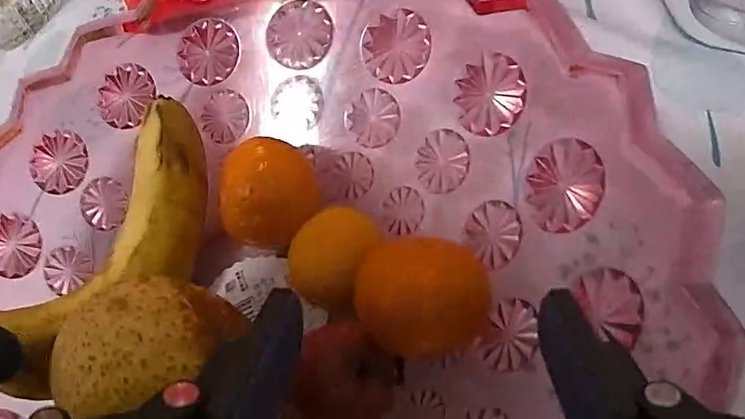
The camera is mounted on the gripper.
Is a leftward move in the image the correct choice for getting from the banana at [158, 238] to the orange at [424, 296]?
No
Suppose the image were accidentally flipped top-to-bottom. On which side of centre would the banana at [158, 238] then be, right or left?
Left
